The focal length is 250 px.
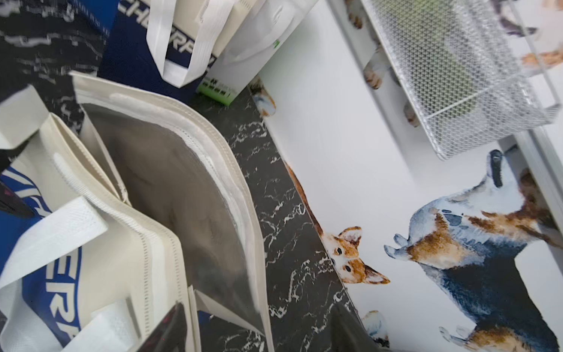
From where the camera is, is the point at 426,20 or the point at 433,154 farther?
the point at 433,154

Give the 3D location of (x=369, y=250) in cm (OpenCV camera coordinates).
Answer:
(20.2, 16.4, 61.3)

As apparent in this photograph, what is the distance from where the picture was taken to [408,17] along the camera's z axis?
1.096 feet

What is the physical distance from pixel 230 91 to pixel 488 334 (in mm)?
673

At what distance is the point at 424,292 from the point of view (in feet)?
1.870

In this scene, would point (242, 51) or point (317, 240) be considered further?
point (317, 240)

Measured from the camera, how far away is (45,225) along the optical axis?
0.130 meters

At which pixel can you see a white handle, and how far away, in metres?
[39, 256], 0.131 metres

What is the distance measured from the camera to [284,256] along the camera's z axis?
0.542 metres

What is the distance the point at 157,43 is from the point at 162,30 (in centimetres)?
1.5

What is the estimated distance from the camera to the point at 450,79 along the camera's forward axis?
1.088 feet

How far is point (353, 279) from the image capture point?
0.663m

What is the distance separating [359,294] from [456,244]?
0.869 ft

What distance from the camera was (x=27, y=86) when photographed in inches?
4.80

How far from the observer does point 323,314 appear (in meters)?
0.570

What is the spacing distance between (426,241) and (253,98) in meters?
0.491

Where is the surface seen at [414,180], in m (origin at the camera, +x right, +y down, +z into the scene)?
(0.254, 0.009, 0.510)

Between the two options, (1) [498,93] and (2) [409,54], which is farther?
(2) [409,54]
